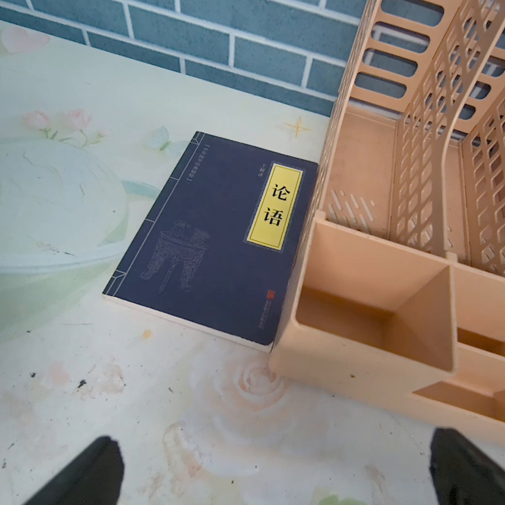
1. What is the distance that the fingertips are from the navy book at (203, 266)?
About 0.182 metres
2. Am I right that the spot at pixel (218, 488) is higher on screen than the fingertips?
No
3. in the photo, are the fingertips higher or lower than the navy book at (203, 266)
Lower
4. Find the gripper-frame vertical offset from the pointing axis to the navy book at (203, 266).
0.034 metres down
